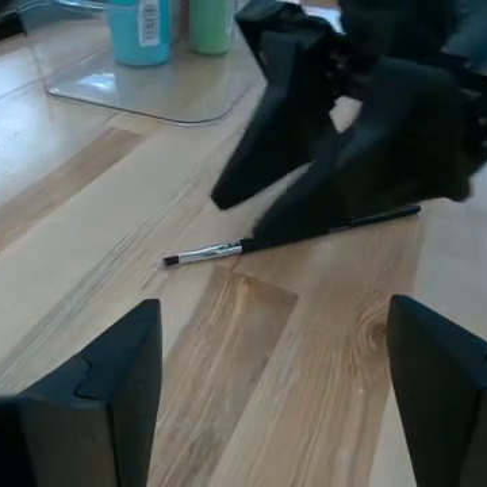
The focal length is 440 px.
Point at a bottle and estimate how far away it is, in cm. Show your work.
Position in the image: (138, 22)
Edge pixels: (111, 33), (169, 33)
Span in the image = 169 - 111 = 58 px
Actual span ~ 4.7 cm
Depth = focal length * actual span / span in the image = 440 * 4.7 / 58 = 35.7 cm
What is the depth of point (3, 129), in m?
0.29
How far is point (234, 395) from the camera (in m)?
0.15
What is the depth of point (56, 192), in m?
0.24
